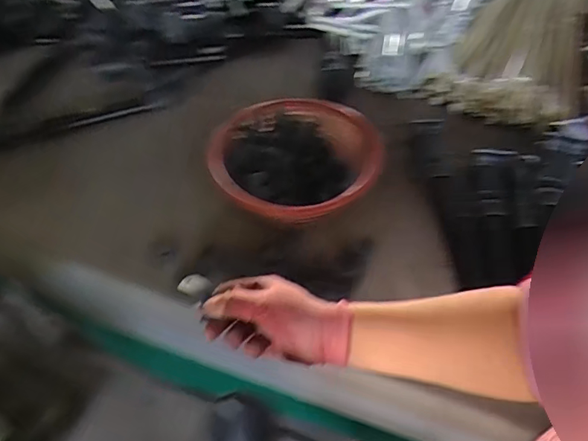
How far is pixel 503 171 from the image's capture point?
0.85 meters

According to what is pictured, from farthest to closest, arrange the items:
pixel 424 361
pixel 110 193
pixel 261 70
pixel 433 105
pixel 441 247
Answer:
1. pixel 261 70
2. pixel 433 105
3. pixel 110 193
4. pixel 441 247
5. pixel 424 361

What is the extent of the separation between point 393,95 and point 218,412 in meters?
0.92

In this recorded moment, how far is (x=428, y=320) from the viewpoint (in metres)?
0.41

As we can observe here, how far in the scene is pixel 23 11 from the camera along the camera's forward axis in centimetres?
125.7

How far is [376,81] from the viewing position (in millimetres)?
1104

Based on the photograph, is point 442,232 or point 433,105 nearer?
point 442,232

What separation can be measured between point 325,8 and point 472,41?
0.38 m

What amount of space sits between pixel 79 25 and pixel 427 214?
3.680ft

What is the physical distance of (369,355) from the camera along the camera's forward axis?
0.42 metres

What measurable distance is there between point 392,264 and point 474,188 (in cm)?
22.2

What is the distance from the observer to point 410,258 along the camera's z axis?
30.52 inches

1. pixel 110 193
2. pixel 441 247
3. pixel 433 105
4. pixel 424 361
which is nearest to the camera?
pixel 424 361

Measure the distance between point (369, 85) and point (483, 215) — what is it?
18.93 inches

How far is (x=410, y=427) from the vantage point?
706 mm

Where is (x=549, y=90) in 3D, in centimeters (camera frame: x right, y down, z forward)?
(54.6, -27.8, 98.0)

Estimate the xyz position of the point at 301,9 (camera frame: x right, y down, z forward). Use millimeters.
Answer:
(20, -560, 1217)

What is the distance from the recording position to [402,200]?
0.81 metres

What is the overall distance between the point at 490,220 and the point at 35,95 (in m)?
1.42

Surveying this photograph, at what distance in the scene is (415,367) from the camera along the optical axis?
0.42 meters

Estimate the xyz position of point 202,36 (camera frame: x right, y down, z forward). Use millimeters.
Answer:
(-228, -458, 1142)

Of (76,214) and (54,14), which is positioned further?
(54,14)

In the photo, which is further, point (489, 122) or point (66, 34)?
point (66, 34)
